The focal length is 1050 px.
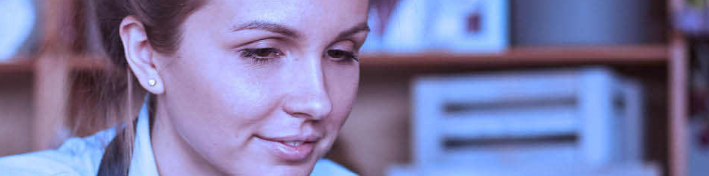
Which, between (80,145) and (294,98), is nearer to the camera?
(294,98)

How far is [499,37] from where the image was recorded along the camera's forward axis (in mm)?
2114

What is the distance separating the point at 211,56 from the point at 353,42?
141mm

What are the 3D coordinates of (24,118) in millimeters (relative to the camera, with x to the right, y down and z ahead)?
(-830, 76, 2610)

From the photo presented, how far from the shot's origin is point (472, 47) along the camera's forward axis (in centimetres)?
213

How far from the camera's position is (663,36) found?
7.23 feet

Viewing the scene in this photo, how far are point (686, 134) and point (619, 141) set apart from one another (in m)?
0.13

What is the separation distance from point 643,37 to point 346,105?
1197 mm

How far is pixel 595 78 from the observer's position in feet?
6.67

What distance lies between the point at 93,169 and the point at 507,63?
1262 millimetres

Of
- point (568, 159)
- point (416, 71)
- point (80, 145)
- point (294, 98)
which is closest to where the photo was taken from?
point (294, 98)

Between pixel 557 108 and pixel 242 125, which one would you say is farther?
pixel 557 108

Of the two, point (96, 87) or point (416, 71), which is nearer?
point (96, 87)

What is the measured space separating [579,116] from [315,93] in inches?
45.8

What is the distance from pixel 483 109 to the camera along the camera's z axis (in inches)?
85.3

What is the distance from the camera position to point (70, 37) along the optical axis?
1414 millimetres

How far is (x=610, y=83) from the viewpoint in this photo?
2065 mm

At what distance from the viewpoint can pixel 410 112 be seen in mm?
2517

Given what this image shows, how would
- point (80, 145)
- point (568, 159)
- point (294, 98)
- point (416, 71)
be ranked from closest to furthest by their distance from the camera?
1. point (294, 98)
2. point (80, 145)
3. point (568, 159)
4. point (416, 71)

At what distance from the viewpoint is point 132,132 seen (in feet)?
3.88

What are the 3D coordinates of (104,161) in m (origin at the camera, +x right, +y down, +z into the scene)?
(-0.28, 0.08, 1.16)

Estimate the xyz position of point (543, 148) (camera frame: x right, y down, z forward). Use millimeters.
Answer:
(369, 119, 2087)

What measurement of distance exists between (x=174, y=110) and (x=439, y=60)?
115 cm
